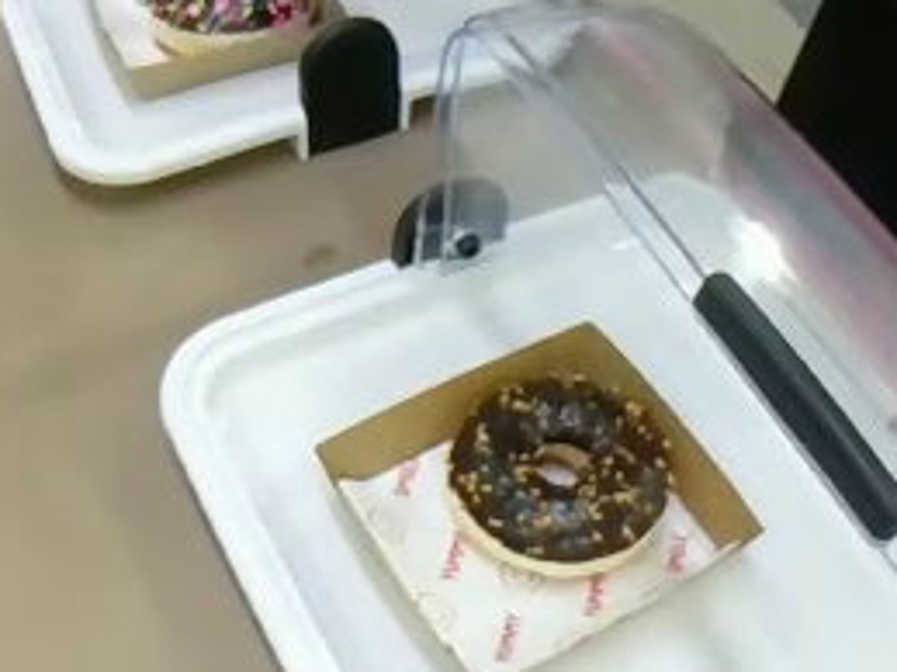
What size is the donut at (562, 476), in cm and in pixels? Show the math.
Real size: about 9.1 cm
Edges: (451, 476), (670, 476)
Size in pixels = 670 - 451 = 219 px
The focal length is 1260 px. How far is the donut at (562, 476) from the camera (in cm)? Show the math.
Distance = focal length * real size / size in pixels = 1260 * 9.1 / 219 = 52.4 cm
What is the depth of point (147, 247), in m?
0.598
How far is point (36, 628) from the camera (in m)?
0.480
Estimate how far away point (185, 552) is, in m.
0.510
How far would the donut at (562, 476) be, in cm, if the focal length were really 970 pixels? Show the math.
Distance = focal length * real size / size in pixels = 970 * 9.1 / 219 = 40.3 cm
